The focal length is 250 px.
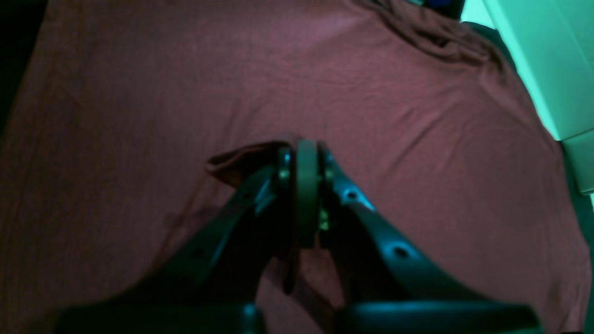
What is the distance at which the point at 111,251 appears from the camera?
6.14 inches

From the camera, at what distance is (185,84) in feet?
0.689

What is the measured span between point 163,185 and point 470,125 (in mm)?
380

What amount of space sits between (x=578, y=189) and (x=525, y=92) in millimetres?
188

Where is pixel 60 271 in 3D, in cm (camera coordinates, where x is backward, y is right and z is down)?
(-14.4, -14.1, 5.9)

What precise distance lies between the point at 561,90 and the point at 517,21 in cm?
15.1

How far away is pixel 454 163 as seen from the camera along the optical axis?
0.309 metres

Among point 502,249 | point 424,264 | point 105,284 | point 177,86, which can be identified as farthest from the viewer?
point 502,249

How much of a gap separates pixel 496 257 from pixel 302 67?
30.6 centimetres

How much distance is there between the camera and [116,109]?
0.184 metres

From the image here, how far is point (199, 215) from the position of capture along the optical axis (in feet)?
0.594

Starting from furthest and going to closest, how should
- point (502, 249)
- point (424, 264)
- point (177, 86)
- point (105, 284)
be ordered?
point (502, 249)
point (177, 86)
point (105, 284)
point (424, 264)

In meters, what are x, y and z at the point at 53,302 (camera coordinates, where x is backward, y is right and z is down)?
(-0.139, -0.140, 0.075)

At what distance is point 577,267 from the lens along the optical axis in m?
0.346

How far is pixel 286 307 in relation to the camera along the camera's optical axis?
0.598 ft

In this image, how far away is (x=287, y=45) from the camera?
262 mm

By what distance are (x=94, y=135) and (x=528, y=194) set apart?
1.646ft

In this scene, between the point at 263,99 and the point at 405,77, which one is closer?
the point at 263,99

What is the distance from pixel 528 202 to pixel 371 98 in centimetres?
27.4

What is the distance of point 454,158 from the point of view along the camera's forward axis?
0.313 m

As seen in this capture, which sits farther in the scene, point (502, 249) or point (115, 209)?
point (502, 249)

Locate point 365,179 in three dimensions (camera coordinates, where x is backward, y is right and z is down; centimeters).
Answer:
(-24.9, 6.3, 1.0)

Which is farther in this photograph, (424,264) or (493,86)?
(493,86)
